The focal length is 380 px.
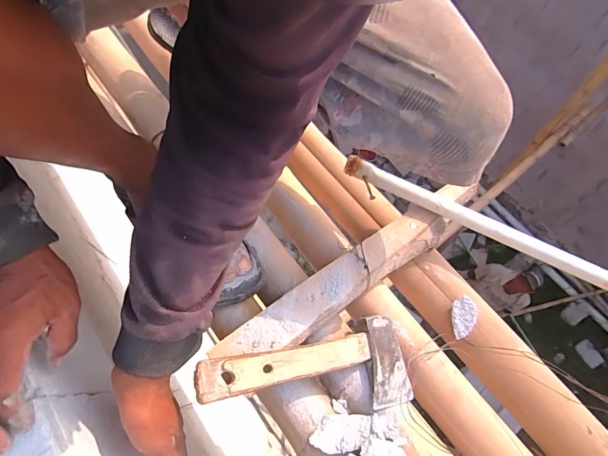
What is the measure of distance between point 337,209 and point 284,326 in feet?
0.69

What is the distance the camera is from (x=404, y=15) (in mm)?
324

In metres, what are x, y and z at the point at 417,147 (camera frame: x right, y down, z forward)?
(0.107, -0.076, 0.354)

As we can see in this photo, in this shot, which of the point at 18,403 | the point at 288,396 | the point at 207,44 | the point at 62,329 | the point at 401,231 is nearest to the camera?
the point at 207,44

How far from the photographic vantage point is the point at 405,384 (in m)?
0.43

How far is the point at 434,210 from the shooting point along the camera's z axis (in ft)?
1.62

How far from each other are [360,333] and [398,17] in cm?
32.4

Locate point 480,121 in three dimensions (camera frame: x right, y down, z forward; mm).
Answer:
(158, -95, 335)

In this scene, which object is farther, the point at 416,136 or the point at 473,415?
the point at 473,415

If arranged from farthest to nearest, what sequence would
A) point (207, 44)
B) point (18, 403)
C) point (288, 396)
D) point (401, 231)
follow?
point (401, 231) → point (288, 396) → point (18, 403) → point (207, 44)

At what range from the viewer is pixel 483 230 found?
1.591 ft

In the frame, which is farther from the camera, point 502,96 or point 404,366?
point 404,366

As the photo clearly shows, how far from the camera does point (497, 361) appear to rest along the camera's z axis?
44.2 cm

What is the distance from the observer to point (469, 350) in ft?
1.51

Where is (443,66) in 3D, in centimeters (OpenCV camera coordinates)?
(12.1, -14.0, 32.6)

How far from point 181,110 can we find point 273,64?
8.5cm

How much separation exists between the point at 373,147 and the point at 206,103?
0.18 m

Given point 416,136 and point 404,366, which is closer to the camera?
point 416,136

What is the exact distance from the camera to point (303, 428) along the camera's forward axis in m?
0.41

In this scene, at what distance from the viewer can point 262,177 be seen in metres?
0.29

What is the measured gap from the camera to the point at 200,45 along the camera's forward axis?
23.8 cm

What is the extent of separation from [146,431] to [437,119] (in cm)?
38.5

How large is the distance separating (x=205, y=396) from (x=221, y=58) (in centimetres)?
29.2
